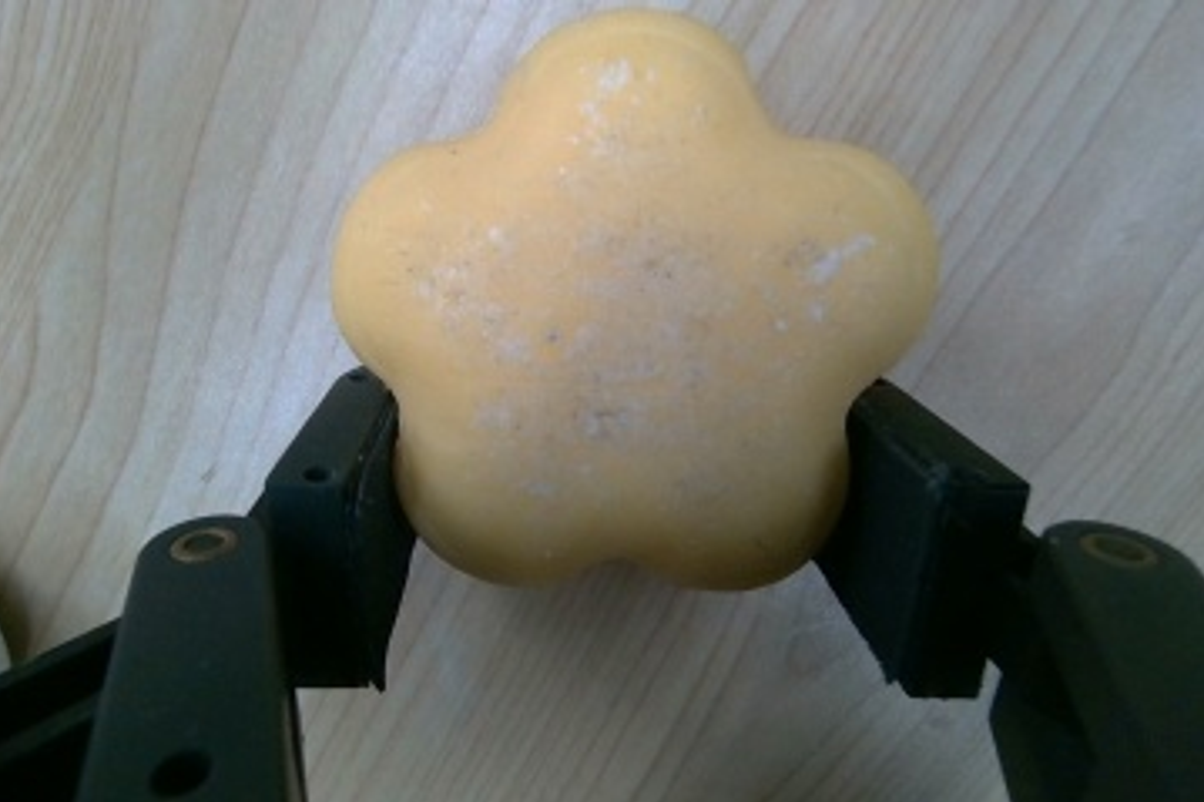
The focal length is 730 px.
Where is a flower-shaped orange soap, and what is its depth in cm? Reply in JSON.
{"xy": [635, 280], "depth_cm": 6.1}
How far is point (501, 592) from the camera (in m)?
0.112
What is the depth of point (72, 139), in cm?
10.5
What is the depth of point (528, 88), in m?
0.060
